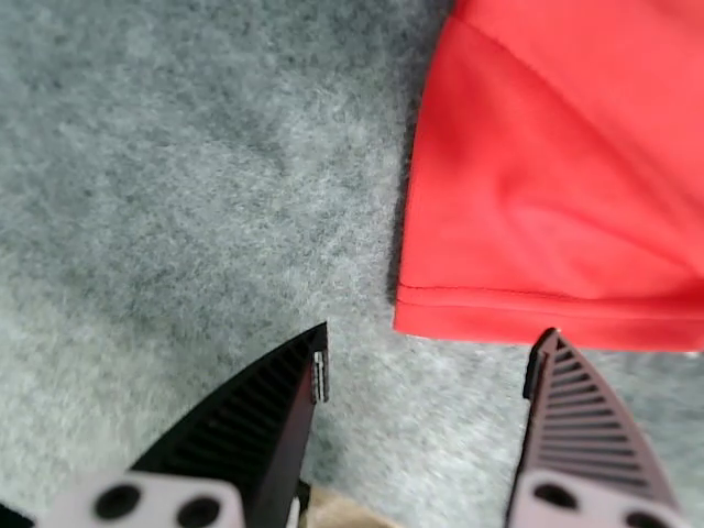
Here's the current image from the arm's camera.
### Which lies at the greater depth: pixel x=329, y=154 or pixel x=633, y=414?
pixel x=633, y=414

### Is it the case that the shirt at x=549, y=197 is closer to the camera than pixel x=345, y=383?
yep

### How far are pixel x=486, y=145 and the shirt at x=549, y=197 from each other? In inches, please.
0.9 inches

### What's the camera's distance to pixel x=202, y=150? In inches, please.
5.8 inches

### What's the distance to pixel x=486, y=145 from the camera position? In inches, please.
5.5 inches

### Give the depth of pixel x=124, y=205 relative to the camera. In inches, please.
6.1 inches

